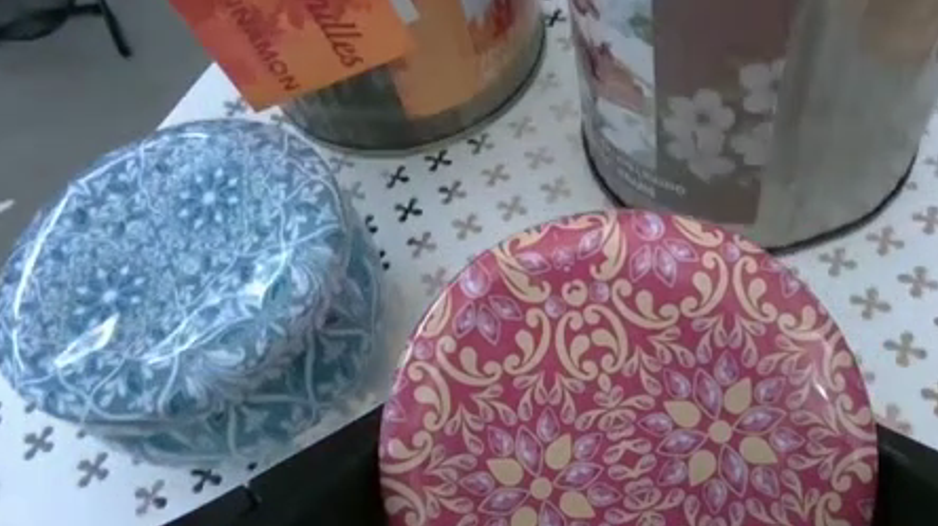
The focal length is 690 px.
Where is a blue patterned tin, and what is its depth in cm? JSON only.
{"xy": [182, 292], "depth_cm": 10.9}
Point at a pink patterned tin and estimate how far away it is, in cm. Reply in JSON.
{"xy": [632, 431], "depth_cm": 8.3}
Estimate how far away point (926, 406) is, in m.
0.127
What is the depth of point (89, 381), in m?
0.104
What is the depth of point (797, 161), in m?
0.122
